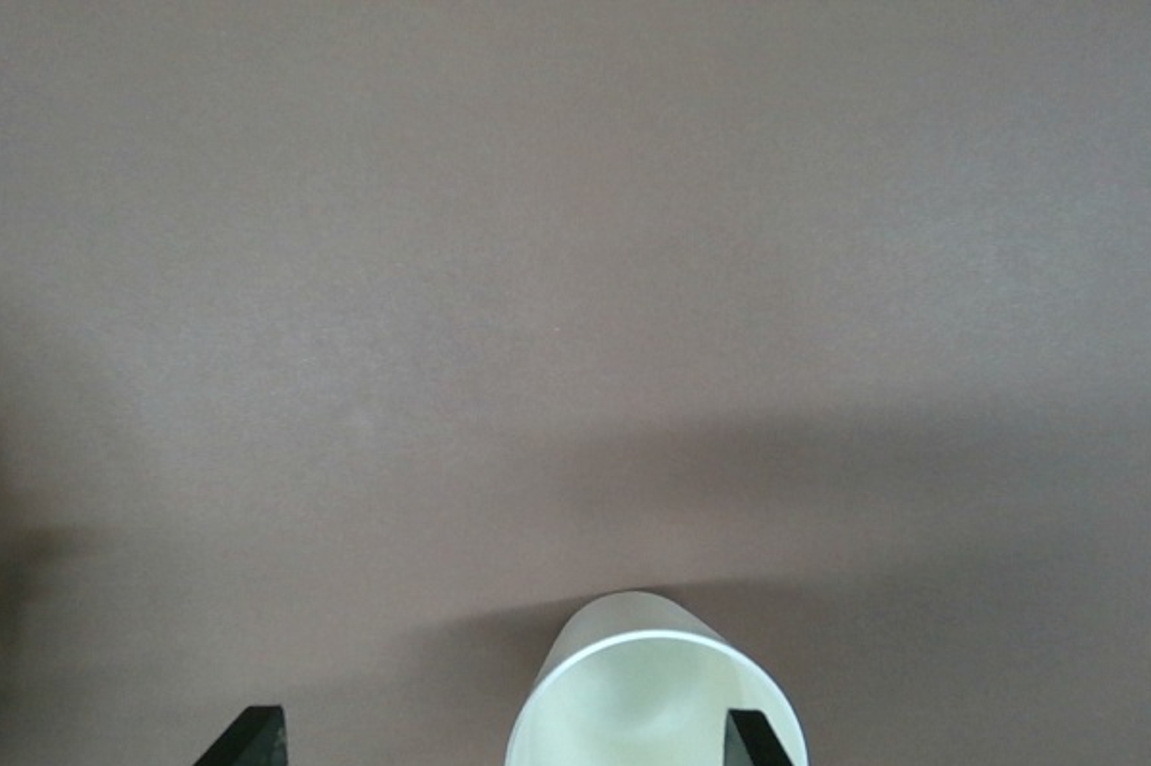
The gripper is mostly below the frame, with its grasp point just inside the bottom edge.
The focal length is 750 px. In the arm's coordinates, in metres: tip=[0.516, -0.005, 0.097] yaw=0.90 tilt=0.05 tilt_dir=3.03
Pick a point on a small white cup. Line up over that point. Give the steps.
Small white cup: at (615, 749)
Where the gripper would land: (531, 629)
Gap right in the picture ~ 0.029 m
Gap up in the picture ~ -0.038 m
Picture right, in the arm's axes = (cos(yaw), sin(yaw)) = (cos(0.90), sin(0.90)) = (0.622, 0.783)
Picture up, in the arm's axes = (-sin(yaw), cos(yaw)) = (-0.783, 0.622)
Move = gap right * picture right + gap up * picture up = 0.029 * (0.622, 0.783) + (-0.038) * (-0.783, 0.622) = (0.048, -0.001) m
New position = tip + move = (0.516, -0.005) + (0.048, -0.001) = (0.564, -0.006) m
Length of the move = sqrt(0.048**2 + (-0.001)**2) = 0.048 m
Lined up before moving (within 0.02 m)? 0.048 >= 0.02, so no
